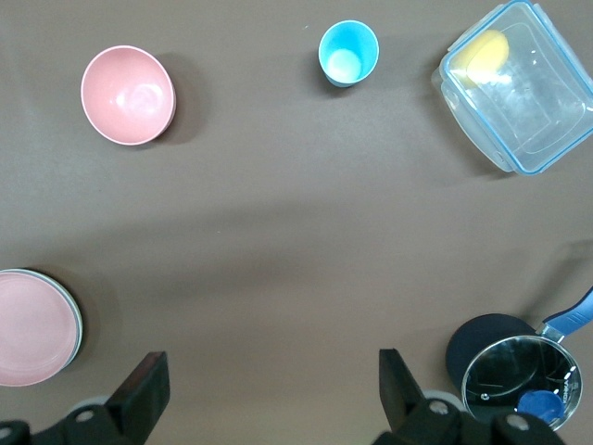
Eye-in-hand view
Estimate depth: pixel (194,35).
Answer:
21.2 inches.
If I'm looking through this camera, how far away is pixel (447,148)?
Answer:
21.6 inches.
Which is farther from the spot the photo was taken from, pixel (103,252) or pixel (538,416)?
Answer:
Pixel (103,252).
I need the depth offset of pixel (286,408) relative to pixel (455,123), please.
Answer:
3.7 inches.
Can you tell how far pixel (572,412) is from the camera?
Answer:
20.7 inches.
